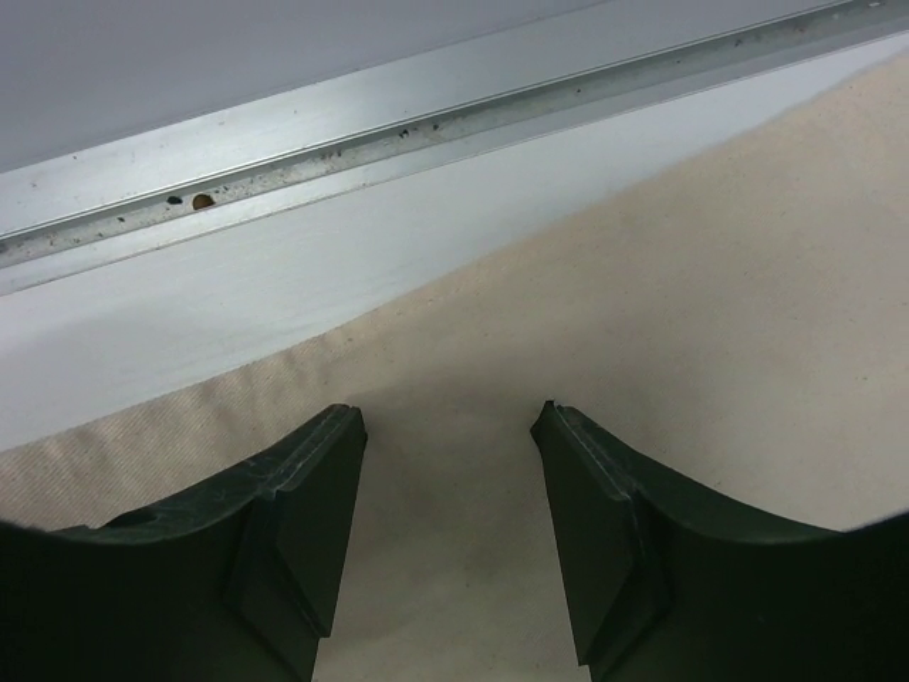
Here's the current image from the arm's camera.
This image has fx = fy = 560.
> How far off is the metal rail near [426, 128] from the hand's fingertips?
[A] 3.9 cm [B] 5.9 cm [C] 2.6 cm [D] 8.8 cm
D
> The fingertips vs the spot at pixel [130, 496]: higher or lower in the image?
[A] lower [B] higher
B
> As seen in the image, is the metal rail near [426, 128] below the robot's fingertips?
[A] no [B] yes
A
